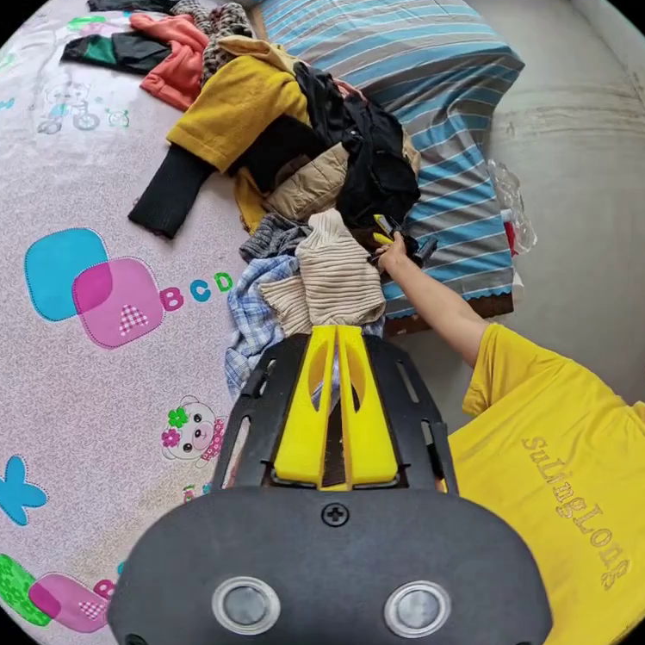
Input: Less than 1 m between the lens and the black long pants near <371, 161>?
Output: Yep.
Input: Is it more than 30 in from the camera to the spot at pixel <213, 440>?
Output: Nope.
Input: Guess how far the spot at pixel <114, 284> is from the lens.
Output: 254 mm.
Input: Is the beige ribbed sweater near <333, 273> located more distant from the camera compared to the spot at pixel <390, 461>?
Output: Yep.
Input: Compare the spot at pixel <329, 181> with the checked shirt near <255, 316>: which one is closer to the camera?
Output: The checked shirt near <255, 316>.
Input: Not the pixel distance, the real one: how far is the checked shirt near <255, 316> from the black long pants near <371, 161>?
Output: 508 mm.
